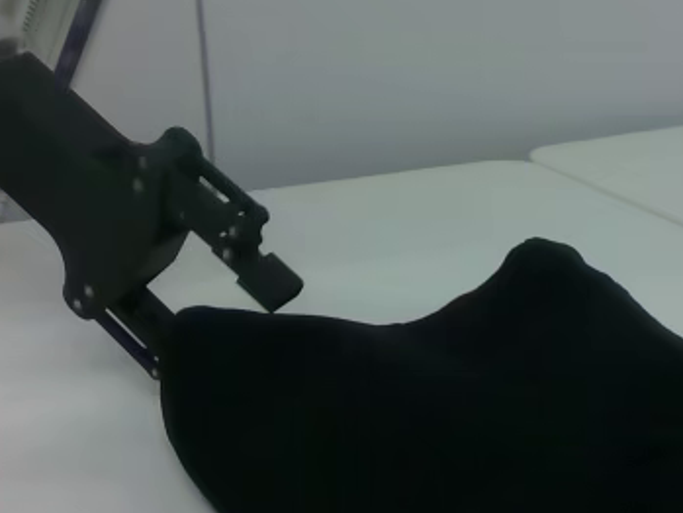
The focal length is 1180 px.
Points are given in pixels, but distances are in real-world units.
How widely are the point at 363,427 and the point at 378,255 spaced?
0.216m

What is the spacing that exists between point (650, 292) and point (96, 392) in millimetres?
272

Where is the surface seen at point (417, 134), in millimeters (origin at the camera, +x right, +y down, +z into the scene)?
(57, -91, 878)

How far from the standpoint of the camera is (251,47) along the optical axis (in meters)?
0.823

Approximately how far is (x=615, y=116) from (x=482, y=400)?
0.517 meters

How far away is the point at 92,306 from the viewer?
483mm

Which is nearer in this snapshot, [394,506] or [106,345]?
[394,506]

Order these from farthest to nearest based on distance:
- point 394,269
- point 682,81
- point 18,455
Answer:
point 682,81 → point 394,269 → point 18,455

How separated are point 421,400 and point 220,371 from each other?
87mm

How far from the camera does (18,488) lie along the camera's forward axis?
0.432 m

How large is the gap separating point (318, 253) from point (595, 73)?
35.2 cm

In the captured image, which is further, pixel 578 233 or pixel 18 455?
pixel 578 233

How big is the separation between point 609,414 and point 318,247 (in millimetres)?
259

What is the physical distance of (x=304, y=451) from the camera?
439mm

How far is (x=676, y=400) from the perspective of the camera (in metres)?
0.462

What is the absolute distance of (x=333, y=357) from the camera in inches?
19.54

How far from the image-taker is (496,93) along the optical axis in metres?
0.887

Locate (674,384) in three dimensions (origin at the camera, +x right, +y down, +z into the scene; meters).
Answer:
(0.134, 0.052, 0.472)

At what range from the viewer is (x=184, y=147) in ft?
1.513

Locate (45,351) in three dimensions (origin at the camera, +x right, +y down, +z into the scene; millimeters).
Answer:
(-134, 43, 549)

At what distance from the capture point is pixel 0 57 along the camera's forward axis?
1.589 feet

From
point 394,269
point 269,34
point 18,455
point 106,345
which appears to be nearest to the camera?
point 18,455

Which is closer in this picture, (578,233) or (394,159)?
(578,233)
